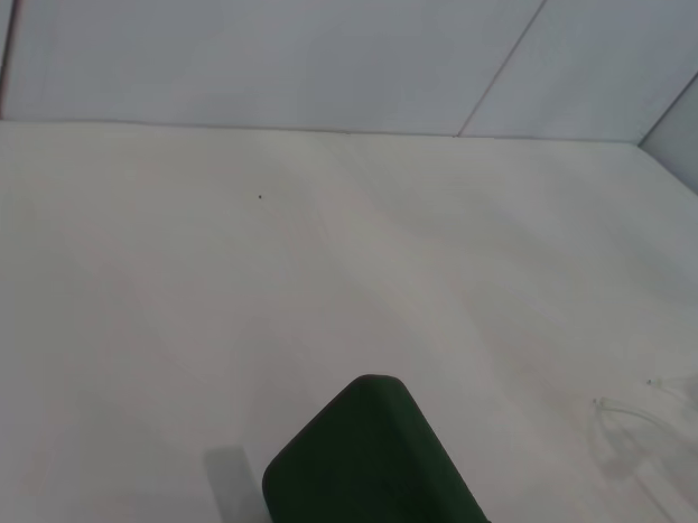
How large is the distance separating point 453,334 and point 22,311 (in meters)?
0.23

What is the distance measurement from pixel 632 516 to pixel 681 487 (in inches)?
2.26

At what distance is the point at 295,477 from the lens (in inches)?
9.48

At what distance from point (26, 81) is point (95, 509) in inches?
8.86

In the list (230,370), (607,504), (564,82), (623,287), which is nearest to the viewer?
(230,370)

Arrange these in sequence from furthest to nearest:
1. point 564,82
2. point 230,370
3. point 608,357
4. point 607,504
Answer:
point 564,82
point 608,357
point 607,504
point 230,370

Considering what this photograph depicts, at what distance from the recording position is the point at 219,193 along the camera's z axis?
396 mm

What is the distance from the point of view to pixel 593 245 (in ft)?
1.92

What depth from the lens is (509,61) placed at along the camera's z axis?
577 mm

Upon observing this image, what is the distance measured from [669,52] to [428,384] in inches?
22.11

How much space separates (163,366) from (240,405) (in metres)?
0.04

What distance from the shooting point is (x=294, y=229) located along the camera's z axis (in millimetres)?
405

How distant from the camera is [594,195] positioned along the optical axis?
0.68 m

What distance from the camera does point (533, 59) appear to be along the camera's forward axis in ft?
1.96

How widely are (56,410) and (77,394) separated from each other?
0.01 metres

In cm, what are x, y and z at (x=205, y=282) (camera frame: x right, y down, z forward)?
(-7.1, 1.1, 33.7)

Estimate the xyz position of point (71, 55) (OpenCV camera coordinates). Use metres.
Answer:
(-0.142, -0.106, 0.352)

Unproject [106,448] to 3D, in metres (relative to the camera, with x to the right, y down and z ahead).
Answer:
(-0.088, 0.068, 0.249)

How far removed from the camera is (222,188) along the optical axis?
1.318 ft

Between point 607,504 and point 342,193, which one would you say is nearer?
point 607,504

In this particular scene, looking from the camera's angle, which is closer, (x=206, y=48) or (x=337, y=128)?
(x=206, y=48)

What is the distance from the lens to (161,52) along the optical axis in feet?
1.25
